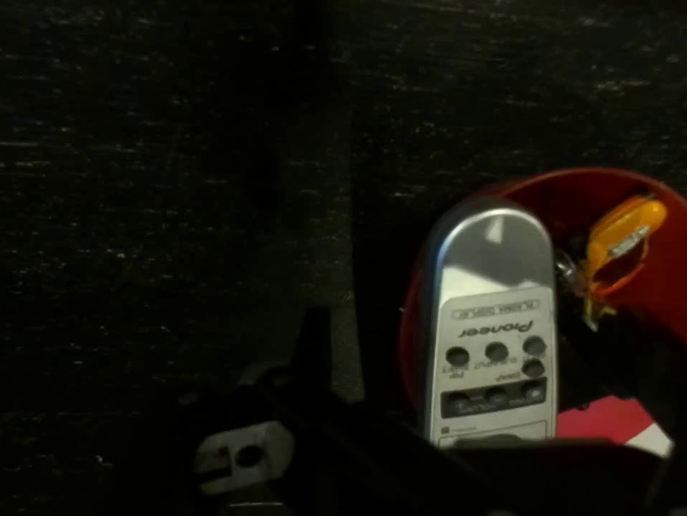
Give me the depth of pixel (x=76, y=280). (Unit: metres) Roughly 0.215 metres.
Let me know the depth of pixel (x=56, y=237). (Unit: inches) I'd estimate 8.2 inches.
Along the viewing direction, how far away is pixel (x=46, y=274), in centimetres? Close to 21.3 centimetres.
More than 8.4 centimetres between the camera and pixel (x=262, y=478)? Yep
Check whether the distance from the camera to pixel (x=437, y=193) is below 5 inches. Nope
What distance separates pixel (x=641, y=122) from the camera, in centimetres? Depth: 20.5 centimetres.
